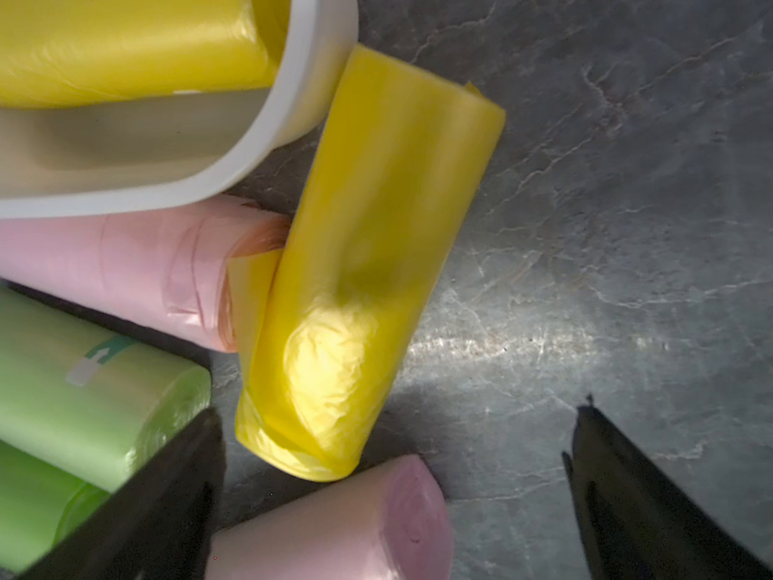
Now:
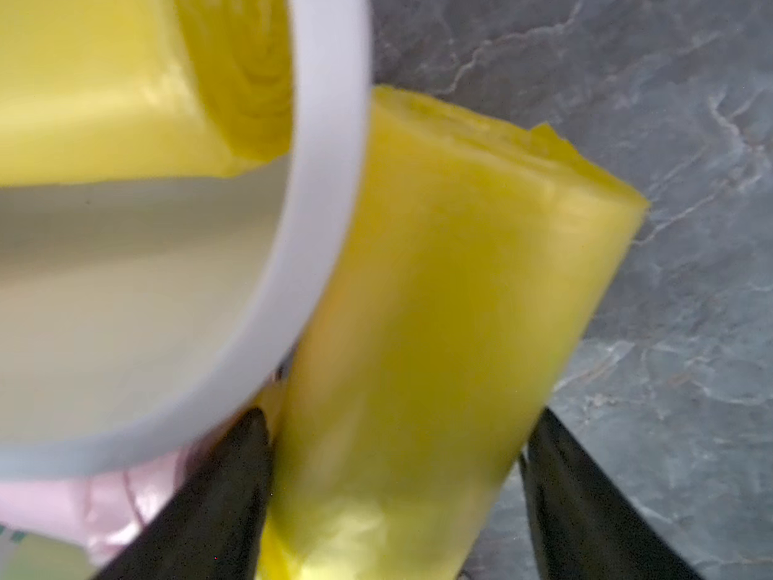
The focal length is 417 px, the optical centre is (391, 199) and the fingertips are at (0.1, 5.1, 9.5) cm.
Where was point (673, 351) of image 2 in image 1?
[571, 259]
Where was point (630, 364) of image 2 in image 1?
[540, 269]
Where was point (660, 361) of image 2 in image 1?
[562, 268]
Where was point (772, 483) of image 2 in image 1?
[658, 380]
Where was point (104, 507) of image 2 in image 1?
[178, 286]
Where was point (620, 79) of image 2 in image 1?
[521, 55]
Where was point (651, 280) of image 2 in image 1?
[551, 201]
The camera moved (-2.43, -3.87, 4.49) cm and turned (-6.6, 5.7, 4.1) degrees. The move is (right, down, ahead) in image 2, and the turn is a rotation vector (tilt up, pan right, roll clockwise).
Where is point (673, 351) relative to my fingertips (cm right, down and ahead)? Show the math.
Same point in image 1: (571, 259)
Lens distortion: small
Without the rotation = (571, 259) rotated by (6.6, -5.7, -4.1) degrees = (524, 198)
Shift in y = 198 - 351 = -153 px
Pixels from centre = 198 - 199 = -1 px
Depth = (focal length * move down - pixels from centre * move ahead) / shift = (417 * (-3.87) - (-1) * 4.49) / (-153) = (-1613.79 - (-4.49)) / (-153) = -1609.3 / (-153) = 10.5 cm
Right of the camera: about 7.1 cm
Down from the camera: about 3.6 cm
From the fingertips = (right, down, depth) - fingertips = (7.1, 3.6, 10.5) - (0.1, 5.1, 9.5) = (7.0, -1.5, 1.0) cm
Between the fingers? no
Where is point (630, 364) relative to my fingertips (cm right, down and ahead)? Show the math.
Same point in image 1: (540, 269)
Lens distortion: small
Without the rotation = (540, 269) rotated by (6.6, -5.7, -4.1) degrees = (496, 210)
Shift in y = 210 - 364 = -154 px
Pixels from centre = 210 - 199 = 11 px
Depth = (focal length * move down - pixels from centre * move ahead) / shift = (417 * (-3.87) - 11 * 4.49) / (-154) = (-1613.79 - 49.39) / (-154) = -1663.18 / (-154) = 10.8 cm
Right of the camera: about 6.2 cm
Down from the camera: about 4.0 cm
From the fingertips = (right, down, depth) - fingertips = (6.2, 4.0, 10.8) - (0.1, 5.1, 9.5) = (6.1, -1.1, 1.3) cm
Between the fingers? no
